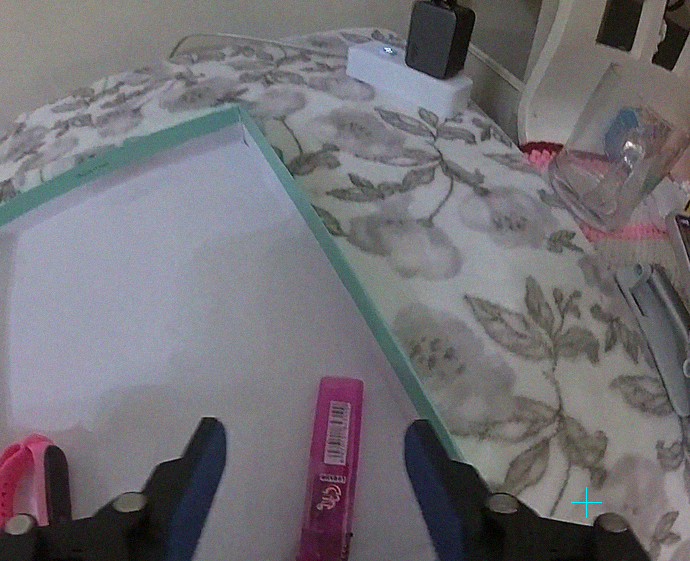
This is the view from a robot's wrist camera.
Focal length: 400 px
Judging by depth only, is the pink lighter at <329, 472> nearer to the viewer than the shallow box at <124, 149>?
yes

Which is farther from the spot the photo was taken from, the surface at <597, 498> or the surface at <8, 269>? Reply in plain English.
For the surface at <597, 498> versus the surface at <8, 269>, the deeper object is the surface at <8, 269>.

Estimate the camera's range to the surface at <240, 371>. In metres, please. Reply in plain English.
The distance between the camera and the surface at <240, 371> comes out to 0.173 m.

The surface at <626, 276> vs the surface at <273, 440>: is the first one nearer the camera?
no

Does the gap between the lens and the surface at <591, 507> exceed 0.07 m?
yes

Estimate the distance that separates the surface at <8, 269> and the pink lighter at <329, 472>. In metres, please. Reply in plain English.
The distance of the surface at <8, 269> from the pink lighter at <329, 472> is about 0.254 m.

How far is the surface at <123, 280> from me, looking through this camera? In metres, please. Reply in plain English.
From the lens, the surface at <123, 280> is about 0.201 m away.

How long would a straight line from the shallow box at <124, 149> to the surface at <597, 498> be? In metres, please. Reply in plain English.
Measured in 3D, the distance from the shallow box at <124, 149> to the surface at <597, 498> is 0.352 m.

